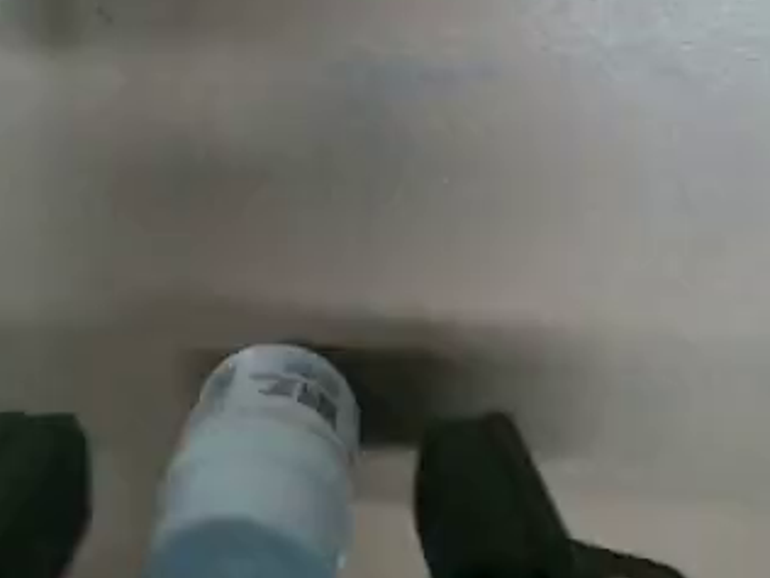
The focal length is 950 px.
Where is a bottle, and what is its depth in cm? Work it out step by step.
Location: (249, 542)
Edge pixels: (161, 495), (347, 534)
Apparent size = √((347 − 161)² + (534 − 495)²) = 190 px
True size ≈ 2.9 cm
Distance = focal length × true size / apparent size = 950 × 2.9 / 190 = 14.5 cm
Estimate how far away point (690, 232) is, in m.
0.178
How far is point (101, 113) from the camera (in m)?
0.181
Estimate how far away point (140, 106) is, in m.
0.180
